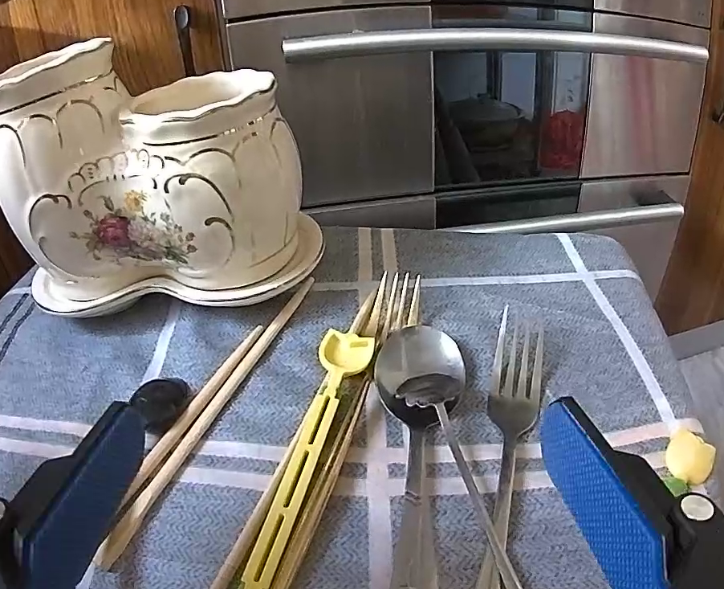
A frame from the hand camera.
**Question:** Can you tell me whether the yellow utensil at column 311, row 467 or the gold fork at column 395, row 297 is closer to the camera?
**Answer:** the yellow utensil

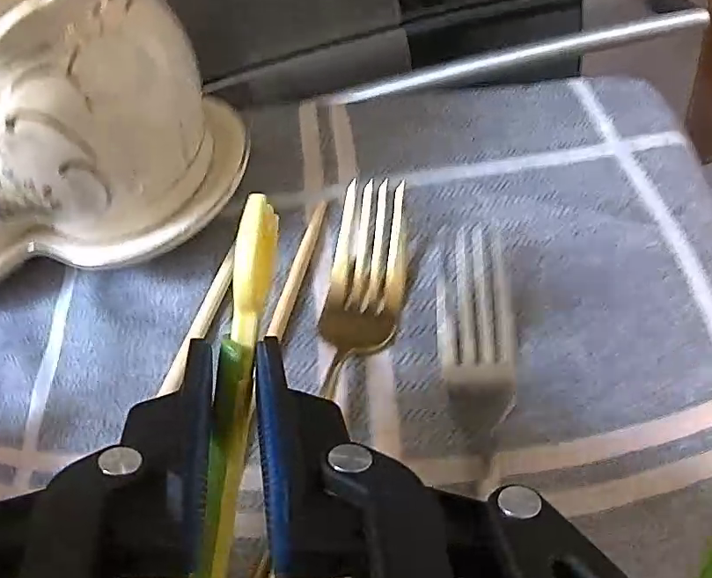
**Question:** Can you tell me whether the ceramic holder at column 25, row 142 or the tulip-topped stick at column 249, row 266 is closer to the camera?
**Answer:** the tulip-topped stick

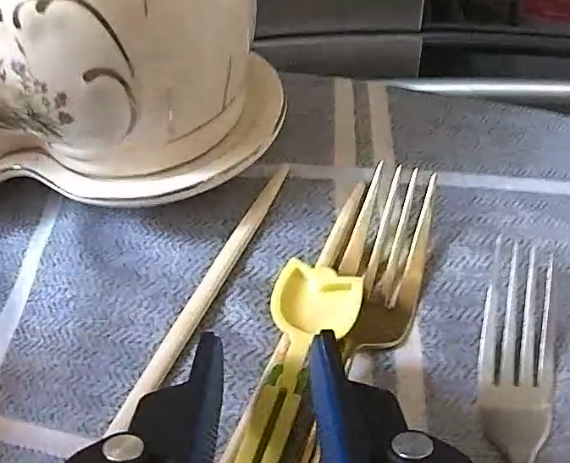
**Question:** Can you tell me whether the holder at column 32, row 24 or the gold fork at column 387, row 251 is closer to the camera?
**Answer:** the holder

